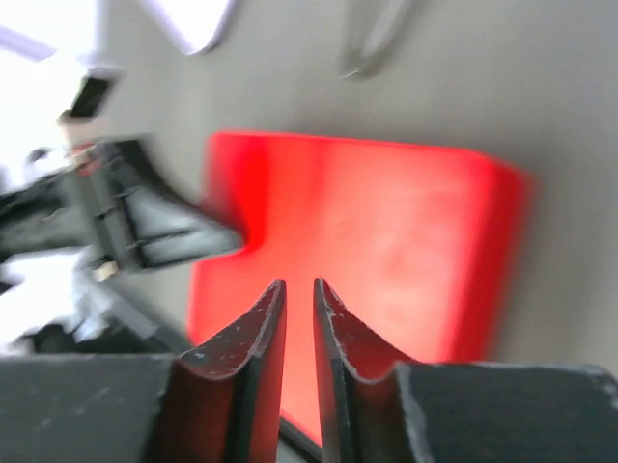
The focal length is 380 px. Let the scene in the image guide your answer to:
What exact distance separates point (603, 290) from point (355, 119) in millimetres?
209

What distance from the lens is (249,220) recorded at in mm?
309

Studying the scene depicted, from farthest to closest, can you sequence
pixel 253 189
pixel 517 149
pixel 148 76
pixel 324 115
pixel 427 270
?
pixel 148 76
pixel 324 115
pixel 253 189
pixel 517 149
pixel 427 270

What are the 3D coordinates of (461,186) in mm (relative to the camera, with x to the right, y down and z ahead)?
(79, -25, 195)

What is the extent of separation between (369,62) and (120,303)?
56.7 centimetres

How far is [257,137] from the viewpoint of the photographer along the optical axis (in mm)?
306

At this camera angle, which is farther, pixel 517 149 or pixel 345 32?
pixel 345 32

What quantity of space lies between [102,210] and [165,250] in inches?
2.04

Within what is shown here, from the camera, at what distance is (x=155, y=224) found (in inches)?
11.05

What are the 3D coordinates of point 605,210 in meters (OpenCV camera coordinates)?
(0.164, -0.013, 0.206)

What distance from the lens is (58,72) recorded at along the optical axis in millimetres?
253

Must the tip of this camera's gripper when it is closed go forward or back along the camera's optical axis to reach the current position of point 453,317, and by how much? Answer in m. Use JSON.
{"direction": "forward", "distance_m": 0.050}

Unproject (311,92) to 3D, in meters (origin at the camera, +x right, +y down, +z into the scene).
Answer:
(0.002, -0.132, 0.349)

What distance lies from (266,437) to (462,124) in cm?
24.6

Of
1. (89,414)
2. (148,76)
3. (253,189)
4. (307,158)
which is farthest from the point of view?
(148,76)

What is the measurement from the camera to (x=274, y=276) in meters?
0.290

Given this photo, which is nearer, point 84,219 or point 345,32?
point 84,219

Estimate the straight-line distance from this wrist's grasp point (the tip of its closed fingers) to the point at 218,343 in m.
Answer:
0.068

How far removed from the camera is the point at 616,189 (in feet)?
0.666

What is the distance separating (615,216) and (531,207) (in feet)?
0.135

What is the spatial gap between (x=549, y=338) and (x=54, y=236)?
1.146ft

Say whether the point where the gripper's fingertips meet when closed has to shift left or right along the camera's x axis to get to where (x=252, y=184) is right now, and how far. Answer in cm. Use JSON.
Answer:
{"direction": "left", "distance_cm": 4.2}

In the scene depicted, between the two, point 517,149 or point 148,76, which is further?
point 148,76

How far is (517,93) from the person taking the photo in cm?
23.5

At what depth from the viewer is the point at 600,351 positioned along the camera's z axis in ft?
0.686

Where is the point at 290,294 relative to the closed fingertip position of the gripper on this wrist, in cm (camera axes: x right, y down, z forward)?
(-1.0, 2.4, 12.8)

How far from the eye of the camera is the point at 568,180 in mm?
217
